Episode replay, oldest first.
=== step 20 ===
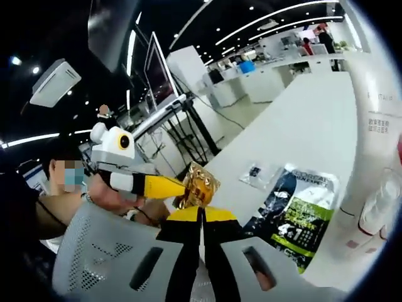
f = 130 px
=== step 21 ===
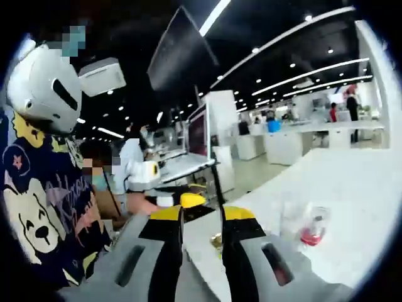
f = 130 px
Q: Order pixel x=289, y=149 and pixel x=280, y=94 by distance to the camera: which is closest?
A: pixel x=289, y=149
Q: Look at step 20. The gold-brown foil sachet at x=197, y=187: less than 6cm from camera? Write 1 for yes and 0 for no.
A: 0
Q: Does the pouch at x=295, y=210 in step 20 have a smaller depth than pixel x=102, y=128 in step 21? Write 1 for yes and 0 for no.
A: 1
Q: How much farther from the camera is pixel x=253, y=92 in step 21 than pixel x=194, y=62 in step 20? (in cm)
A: 99.9cm
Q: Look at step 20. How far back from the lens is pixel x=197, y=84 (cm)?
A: about 369.7cm
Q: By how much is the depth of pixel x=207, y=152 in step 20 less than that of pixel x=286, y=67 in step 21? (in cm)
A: 92.1cm
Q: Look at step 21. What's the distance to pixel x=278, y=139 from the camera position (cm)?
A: about 249.5cm
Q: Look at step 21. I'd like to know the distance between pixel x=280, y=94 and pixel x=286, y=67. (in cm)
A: about 174.8cm
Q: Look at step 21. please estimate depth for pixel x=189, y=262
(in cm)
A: about 25.6cm
